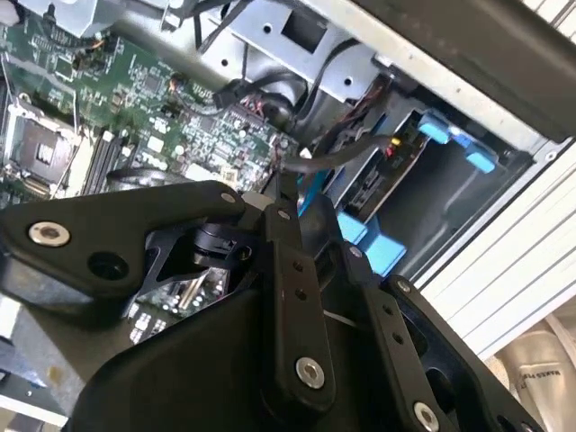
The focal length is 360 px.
Prompt: Which of the spot at pixel (238, 112) or the spot at pixel (443, 94) is the shorter distance from the camera?
(A) the spot at pixel (238, 112) (B) the spot at pixel (443, 94)
Response: B

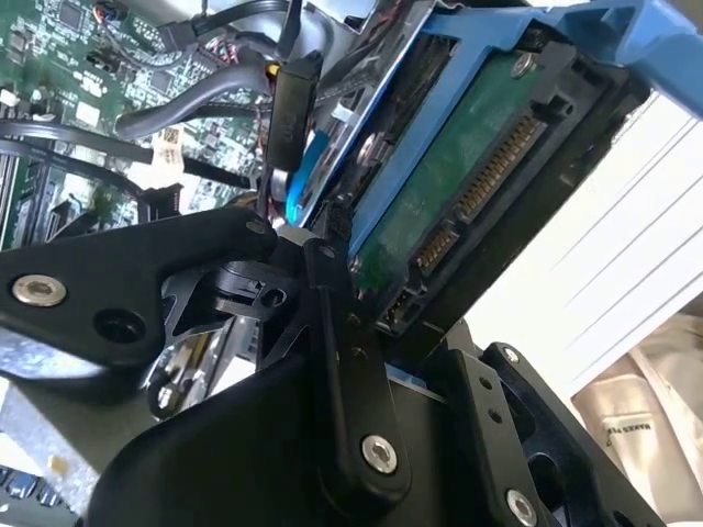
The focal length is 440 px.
Prompt: Which of the spot at pixel (290, 27) or the spot at pixel (610, 304) is the shorter distance from the camera?
(A) the spot at pixel (290, 27) (B) the spot at pixel (610, 304)
Response: A

